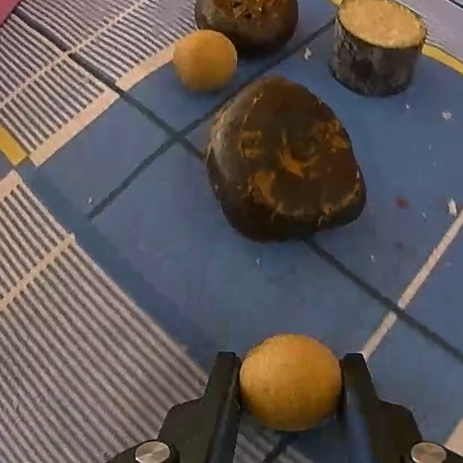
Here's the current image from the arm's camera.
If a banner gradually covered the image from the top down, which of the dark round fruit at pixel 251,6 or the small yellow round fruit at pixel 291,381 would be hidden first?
the dark round fruit
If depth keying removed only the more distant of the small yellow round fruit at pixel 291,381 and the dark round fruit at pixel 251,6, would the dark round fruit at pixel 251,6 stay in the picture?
no
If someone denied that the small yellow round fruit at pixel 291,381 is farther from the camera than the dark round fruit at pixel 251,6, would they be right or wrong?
right
